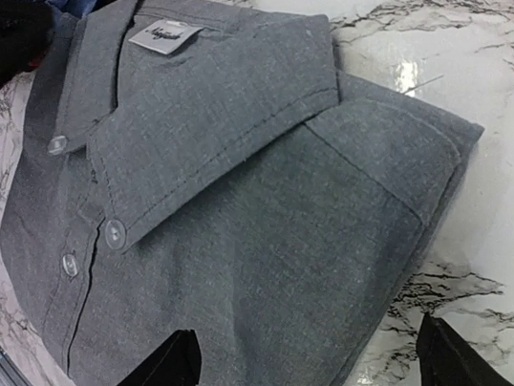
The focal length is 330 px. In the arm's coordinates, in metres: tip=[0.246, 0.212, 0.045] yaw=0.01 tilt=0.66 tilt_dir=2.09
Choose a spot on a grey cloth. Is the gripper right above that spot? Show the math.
Grey cloth: pixel (241, 193)
Spot straight below the gripper: (318, 330)
Offset right in the image ≈ -0.026 m
Offset up in the image ≈ 0.050 m
Image right, in the arm's axes = (cos(yaw), sin(yaw)) = (cos(0.01), sin(0.01)) = (1.000, 0.010)
Image up, in the arm's axes = (-sin(yaw), cos(yaw)) = (-0.010, 1.000)
Move = offset right × image right + offset up × image up = -0.026 × (1.000, 0.010) + 0.050 × (-0.010, 1.000) = (-0.026, 0.050) m
Target = tip + move = (0.246, 0.212) + (-0.026, 0.050) = (0.220, 0.262) m
Length of the move = √((-0.026)² + 0.050²) = 0.056 m
Lined up (within 0.02 m)? 0.056 ≥ 0.02, so no
